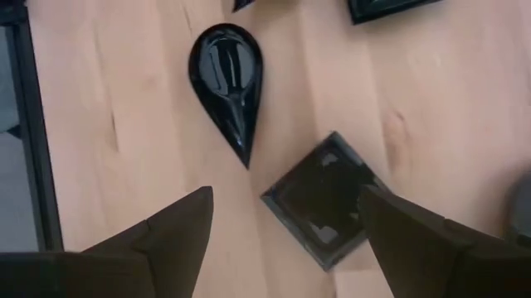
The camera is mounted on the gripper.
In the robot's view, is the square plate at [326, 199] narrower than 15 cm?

yes

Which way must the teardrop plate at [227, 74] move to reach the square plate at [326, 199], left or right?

right

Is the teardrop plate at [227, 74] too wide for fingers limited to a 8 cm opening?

no

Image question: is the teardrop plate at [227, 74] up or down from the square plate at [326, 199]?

up

